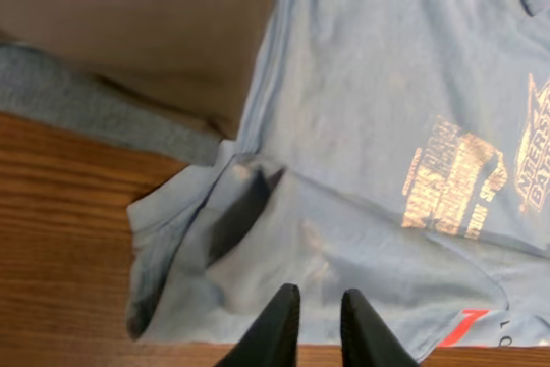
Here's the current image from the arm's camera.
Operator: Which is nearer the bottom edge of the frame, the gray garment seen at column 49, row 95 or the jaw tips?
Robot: the jaw tips
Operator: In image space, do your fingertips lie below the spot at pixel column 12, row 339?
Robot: no
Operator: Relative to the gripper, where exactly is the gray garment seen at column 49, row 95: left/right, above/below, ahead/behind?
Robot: left: 11.9 cm, up: 4.4 cm, forward: 7.4 cm
